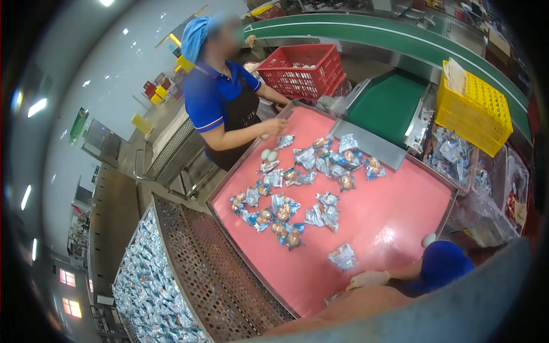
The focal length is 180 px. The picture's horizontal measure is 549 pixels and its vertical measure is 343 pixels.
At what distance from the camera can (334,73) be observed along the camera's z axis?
37.47 inches

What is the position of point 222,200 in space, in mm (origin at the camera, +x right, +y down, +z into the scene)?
(-325, 170, 971)

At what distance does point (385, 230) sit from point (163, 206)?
0.891 meters

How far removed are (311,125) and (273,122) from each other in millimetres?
226

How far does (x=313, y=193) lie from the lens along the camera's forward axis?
29.76 inches

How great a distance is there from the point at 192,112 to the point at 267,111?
77.4 centimetres

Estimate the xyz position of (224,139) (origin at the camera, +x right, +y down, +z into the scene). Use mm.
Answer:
(-238, -140, 746)

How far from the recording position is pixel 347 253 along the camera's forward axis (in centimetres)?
56.2

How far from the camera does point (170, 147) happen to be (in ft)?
5.309

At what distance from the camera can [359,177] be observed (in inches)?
27.19

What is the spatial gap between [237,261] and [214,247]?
0.125m

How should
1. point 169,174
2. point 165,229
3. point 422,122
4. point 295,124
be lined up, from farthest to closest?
point 169,174
point 295,124
point 422,122
point 165,229

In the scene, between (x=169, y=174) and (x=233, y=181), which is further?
(x=169, y=174)

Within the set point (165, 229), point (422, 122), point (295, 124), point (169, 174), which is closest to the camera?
point (165, 229)

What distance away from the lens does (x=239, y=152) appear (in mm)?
957

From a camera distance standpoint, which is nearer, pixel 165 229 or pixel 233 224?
pixel 165 229

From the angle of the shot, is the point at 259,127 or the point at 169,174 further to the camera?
the point at 169,174

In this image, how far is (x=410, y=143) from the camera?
23.45 inches

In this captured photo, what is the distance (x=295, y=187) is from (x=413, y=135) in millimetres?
606

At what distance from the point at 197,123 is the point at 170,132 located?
2115 millimetres

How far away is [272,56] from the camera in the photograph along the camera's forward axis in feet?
3.485

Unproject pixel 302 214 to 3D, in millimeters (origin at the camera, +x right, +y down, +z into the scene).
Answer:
(98, 178, 715)

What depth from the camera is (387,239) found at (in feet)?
1.810
